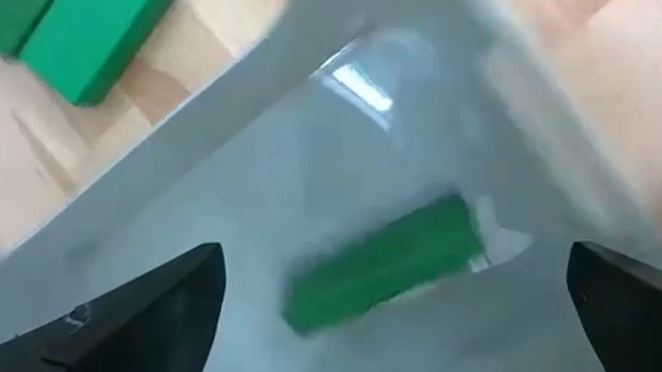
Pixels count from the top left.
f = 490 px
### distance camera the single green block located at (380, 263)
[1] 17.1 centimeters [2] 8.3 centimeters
1

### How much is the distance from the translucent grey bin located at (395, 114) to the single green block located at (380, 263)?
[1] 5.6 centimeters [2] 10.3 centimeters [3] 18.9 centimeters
1

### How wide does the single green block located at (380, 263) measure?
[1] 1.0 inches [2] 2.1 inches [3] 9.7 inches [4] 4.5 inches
1

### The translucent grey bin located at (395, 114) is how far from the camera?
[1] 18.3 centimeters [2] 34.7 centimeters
1

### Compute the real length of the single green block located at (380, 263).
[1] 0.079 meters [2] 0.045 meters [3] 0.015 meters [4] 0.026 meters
1

